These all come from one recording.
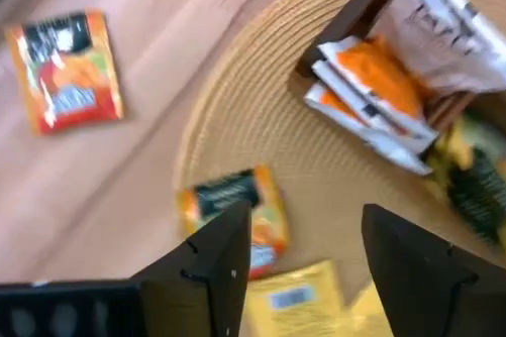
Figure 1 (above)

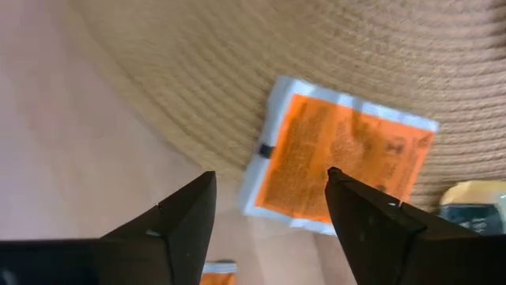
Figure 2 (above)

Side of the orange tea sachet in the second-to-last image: left.
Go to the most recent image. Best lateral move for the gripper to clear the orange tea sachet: left.
